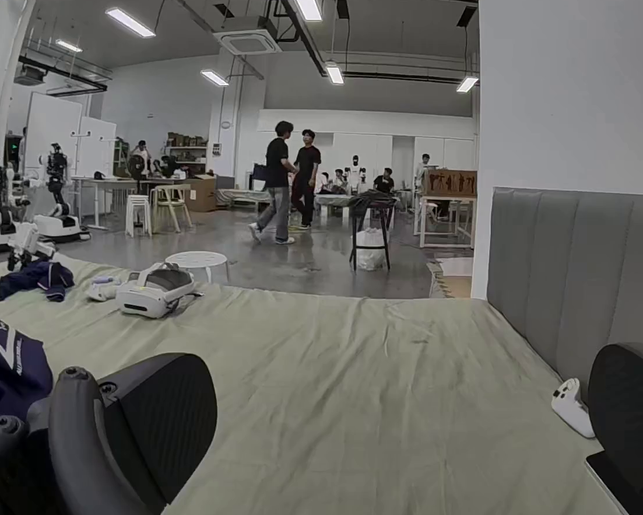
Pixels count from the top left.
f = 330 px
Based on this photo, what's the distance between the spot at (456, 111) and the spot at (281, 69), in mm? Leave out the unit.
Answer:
4346
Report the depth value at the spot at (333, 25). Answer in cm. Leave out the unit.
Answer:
663.6
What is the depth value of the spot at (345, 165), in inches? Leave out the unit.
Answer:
270.6
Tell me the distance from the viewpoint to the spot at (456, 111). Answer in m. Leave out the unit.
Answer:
6.529
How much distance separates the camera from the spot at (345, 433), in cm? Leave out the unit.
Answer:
48.1
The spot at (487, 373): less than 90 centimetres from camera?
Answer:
yes
